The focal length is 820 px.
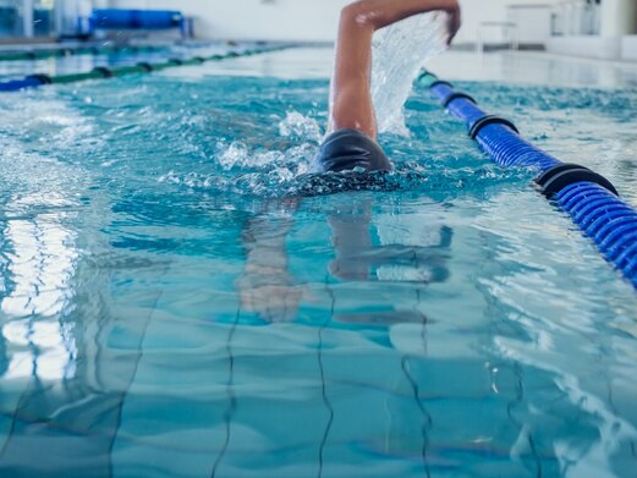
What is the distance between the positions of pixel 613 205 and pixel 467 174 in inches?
31.2

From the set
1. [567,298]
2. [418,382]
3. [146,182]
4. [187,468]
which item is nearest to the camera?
[187,468]

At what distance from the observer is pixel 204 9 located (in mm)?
21660

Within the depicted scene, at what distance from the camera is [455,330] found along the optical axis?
60.3 inches

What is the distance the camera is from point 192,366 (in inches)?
54.5

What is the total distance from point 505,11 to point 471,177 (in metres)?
19.9

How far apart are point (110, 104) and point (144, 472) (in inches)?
195

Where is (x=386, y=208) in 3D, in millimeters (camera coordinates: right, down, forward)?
(209, -93, 2483)

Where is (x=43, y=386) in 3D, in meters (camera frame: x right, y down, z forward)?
(-0.43, 0.23, 1.29)

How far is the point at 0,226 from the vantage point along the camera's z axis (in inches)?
89.3

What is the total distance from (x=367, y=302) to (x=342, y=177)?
3.41 ft

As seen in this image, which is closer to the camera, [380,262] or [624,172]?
[380,262]

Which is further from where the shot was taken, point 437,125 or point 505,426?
point 437,125

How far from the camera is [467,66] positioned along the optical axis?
1178 centimetres

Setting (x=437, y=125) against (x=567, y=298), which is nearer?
(x=567, y=298)

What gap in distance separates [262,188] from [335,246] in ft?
2.17

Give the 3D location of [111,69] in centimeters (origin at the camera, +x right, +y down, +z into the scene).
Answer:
(-214, -176, 850)

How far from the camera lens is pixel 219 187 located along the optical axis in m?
2.74

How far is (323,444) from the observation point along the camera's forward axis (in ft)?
3.77

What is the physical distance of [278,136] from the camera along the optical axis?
4.00 metres

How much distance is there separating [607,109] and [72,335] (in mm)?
5006

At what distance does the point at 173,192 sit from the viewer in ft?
8.93

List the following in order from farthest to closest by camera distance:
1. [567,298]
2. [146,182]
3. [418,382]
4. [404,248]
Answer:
[146,182], [404,248], [567,298], [418,382]
